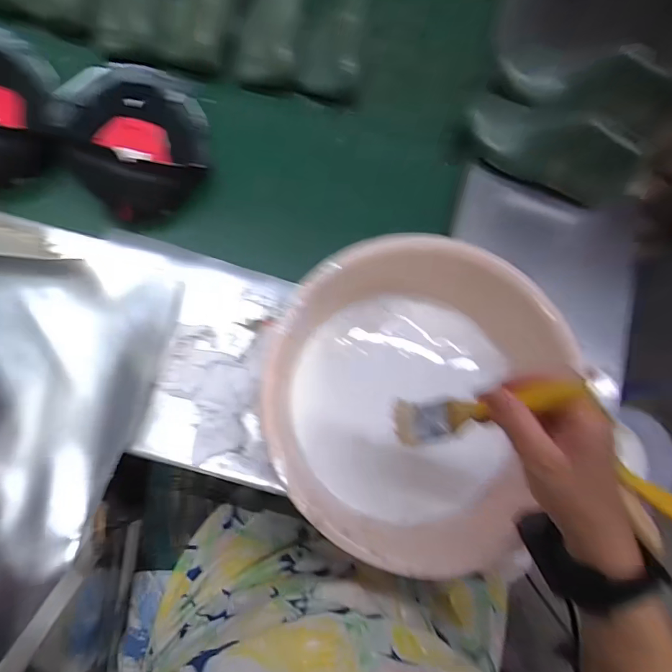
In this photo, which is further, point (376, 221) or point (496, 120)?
point (376, 221)

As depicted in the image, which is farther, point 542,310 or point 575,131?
point 575,131

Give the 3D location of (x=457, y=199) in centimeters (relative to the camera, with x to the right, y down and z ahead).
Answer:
(15.8, -17.9, 60.8)

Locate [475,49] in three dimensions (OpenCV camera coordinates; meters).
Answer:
(0.183, -0.381, 0.628)

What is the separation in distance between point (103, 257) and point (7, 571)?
1.175 ft

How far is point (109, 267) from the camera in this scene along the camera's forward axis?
49.7 centimetres

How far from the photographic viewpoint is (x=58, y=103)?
20.31 inches

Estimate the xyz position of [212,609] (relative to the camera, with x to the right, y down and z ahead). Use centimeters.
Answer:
(-13.3, 29.3, 41.6)

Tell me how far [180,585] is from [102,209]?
0.49 metres

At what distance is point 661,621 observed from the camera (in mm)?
296

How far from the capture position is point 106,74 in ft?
1.84

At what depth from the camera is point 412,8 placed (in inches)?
26.34

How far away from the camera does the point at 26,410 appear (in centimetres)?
43.9

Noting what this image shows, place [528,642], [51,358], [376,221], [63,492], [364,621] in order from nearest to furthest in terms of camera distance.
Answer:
[364,621]
[63,492]
[51,358]
[376,221]
[528,642]

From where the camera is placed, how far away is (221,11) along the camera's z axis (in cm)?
59.8

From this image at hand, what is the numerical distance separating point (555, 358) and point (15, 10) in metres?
0.83

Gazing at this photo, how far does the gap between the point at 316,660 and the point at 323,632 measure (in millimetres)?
28

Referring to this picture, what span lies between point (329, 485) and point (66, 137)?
523mm

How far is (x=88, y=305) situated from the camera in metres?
0.48

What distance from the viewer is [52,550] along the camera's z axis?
39.4 centimetres

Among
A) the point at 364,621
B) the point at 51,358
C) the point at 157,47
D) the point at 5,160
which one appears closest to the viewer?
the point at 364,621

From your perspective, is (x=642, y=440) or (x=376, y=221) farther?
(x=376, y=221)

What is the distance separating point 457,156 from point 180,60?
0.40 meters
